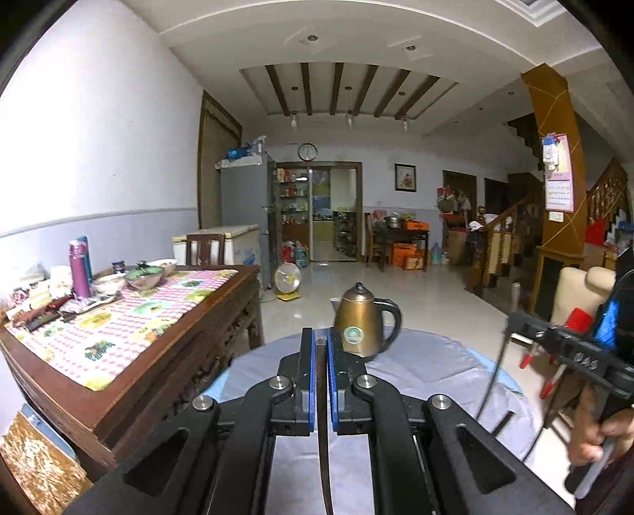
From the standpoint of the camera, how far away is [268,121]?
3655 mm

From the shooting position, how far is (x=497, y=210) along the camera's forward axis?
4.468 meters

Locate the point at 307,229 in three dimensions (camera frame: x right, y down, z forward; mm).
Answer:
(-178, -848, 4826)

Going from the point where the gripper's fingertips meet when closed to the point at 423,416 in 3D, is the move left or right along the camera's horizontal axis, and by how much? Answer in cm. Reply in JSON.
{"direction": "right", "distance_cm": 3.4}

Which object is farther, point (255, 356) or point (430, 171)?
point (430, 171)

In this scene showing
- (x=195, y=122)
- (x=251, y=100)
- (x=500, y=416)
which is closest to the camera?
(x=500, y=416)

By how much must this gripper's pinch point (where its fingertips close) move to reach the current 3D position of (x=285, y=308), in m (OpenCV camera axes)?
(-0.339, 0.358, 2.457)

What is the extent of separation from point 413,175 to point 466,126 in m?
1.639

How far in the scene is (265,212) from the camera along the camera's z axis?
2.940 metres

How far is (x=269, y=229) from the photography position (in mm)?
3123

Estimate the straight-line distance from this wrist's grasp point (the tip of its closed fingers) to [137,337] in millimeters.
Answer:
484

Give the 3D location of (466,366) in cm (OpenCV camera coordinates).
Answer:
(46.1, 29.1, 60.6)

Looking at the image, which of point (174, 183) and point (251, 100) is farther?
point (251, 100)

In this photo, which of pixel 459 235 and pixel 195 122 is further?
pixel 459 235

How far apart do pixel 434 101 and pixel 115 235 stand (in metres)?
4.019

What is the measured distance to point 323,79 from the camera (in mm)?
2366

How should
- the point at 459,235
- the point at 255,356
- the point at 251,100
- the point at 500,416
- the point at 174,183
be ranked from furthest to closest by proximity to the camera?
the point at 459,235
the point at 251,100
the point at 174,183
the point at 255,356
the point at 500,416

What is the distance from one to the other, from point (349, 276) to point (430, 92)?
3.061 meters

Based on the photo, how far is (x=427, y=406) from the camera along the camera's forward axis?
2.47 inches

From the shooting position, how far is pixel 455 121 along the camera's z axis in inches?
134.28

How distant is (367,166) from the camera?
4.425 metres

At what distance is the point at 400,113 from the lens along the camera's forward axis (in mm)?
3235

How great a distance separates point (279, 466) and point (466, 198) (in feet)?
18.714

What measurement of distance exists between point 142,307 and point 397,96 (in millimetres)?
3784

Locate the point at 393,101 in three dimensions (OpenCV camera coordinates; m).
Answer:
(1.168, -2.596, 2.906)

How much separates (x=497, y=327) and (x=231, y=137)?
4.249m

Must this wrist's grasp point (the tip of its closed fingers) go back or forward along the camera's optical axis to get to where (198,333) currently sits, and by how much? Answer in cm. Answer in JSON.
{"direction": "forward", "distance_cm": 40.1}
